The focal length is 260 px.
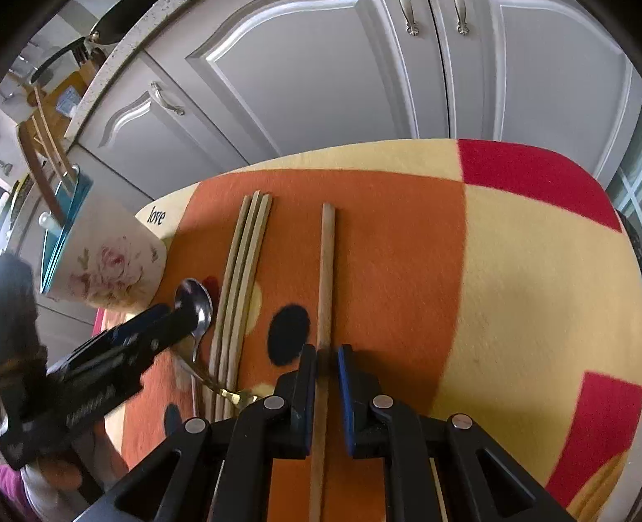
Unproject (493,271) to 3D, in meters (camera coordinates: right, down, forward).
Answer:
(0.089, 0.003, 0.110)

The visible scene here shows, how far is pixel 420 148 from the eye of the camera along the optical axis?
0.524 ft

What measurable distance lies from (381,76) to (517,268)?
0.359 m

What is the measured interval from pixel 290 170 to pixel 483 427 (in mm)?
217

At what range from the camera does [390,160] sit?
16.5 cm

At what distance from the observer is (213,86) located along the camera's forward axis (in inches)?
13.96

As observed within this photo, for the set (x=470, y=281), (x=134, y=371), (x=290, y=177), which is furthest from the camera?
(x=290, y=177)

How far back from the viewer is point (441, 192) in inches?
5.50

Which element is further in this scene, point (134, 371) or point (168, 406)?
point (168, 406)

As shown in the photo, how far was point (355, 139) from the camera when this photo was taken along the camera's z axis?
17.81 inches

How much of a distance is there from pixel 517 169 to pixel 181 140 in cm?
62.0

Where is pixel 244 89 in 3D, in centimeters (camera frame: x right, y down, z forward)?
(-13.4, -31.0, 36.5)

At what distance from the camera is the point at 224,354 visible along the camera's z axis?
146mm

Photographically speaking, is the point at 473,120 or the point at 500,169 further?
the point at 473,120

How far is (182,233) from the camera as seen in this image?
23.1 cm

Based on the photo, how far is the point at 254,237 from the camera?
6.97 inches

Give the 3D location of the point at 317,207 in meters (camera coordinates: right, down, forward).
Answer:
(-0.003, -0.037, 0.171)

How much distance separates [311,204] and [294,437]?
144 mm

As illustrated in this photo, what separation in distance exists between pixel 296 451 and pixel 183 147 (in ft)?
2.111

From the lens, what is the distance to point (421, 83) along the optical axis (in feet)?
1.003

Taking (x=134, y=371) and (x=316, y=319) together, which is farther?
(x=316, y=319)

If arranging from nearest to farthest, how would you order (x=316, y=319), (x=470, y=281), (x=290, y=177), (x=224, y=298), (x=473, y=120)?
(x=470, y=281) → (x=316, y=319) → (x=224, y=298) → (x=290, y=177) → (x=473, y=120)

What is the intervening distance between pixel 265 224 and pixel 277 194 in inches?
1.08
